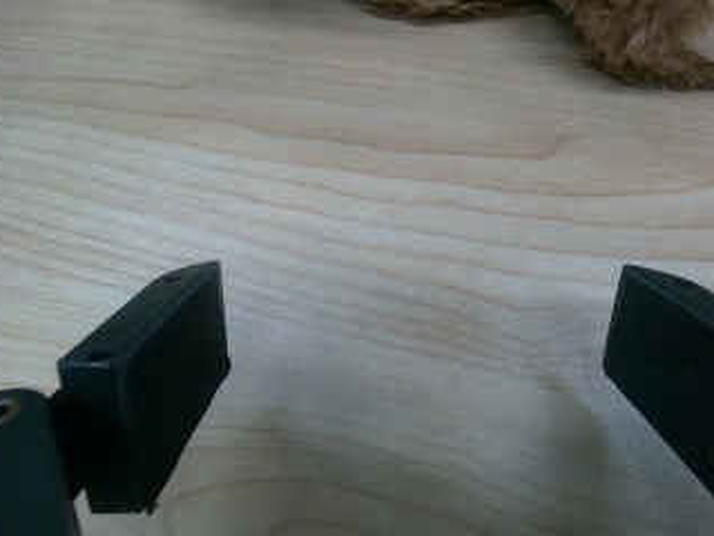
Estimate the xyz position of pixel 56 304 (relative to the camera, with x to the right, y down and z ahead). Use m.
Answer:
(-0.080, 0.010, 0.131)

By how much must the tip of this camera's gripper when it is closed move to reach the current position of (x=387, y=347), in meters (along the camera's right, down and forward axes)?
(-0.004, 0.013, 0.006)

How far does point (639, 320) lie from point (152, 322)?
0.080 meters

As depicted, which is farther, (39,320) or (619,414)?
(39,320)

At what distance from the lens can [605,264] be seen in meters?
0.126

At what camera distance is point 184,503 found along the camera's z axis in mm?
102

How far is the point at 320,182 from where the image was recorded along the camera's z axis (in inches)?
5.88

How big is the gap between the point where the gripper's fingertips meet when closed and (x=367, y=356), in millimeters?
18

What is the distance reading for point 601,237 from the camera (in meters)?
0.131

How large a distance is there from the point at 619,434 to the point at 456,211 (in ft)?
0.229

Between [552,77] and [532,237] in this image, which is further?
[552,77]

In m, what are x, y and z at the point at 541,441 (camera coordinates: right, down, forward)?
(0.040, 0.037, 0.103)

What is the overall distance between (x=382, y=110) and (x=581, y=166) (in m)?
0.067

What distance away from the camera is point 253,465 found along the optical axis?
10.5cm

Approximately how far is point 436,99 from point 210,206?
8.4cm

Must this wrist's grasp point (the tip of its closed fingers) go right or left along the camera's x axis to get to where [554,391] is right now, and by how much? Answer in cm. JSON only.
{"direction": "right", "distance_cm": 3.4}

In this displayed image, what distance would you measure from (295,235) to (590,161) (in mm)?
92

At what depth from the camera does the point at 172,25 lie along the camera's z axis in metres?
0.204

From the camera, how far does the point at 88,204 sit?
0.494ft

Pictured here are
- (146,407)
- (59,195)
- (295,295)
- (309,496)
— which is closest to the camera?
(146,407)

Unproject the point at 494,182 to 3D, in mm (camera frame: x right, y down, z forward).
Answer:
(41, -26, 144)

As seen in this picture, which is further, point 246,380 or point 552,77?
point 552,77

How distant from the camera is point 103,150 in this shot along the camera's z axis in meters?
0.164

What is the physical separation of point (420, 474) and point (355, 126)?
11.0 cm

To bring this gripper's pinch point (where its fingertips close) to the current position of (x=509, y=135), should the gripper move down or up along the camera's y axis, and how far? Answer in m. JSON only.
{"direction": "up", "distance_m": 0.049}

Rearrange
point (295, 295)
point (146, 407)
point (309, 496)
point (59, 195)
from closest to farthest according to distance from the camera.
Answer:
point (146, 407)
point (309, 496)
point (295, 295)
point (59, 195)

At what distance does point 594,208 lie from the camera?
0.136m
